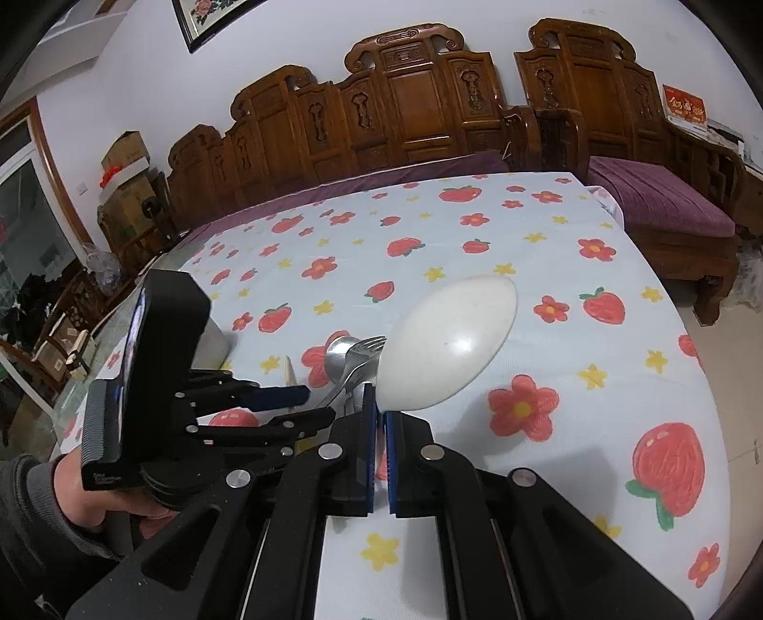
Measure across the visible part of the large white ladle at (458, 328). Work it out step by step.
Actual span: about 6.9 cm
Endpoints: (379, 405), (510, 280)
Span in pixels = sqrt((510 - 379)^2 + (405 - 280)^2) = 181 px
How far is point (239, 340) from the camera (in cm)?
35.2
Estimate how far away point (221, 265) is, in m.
0.577
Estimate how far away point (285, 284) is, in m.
0.420
